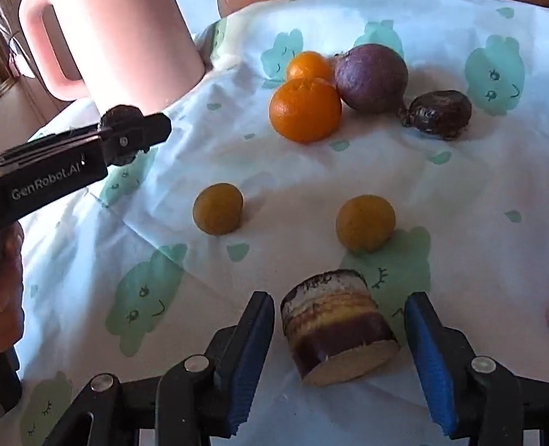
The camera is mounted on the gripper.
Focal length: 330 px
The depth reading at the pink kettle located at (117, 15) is 25.1 centimeters.
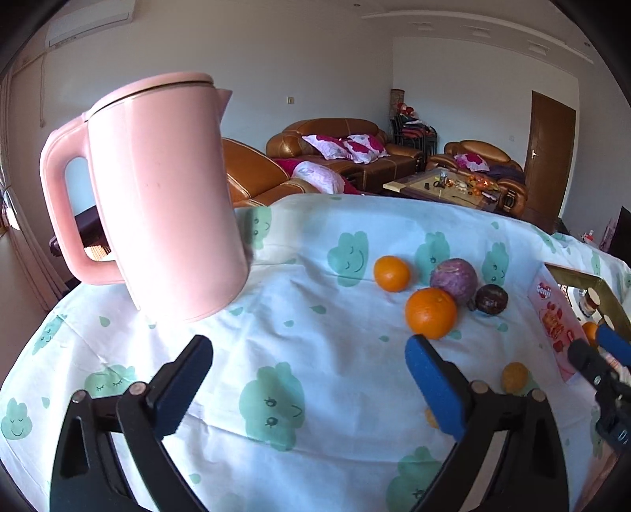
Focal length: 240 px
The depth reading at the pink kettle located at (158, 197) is 14.6 centimeters.
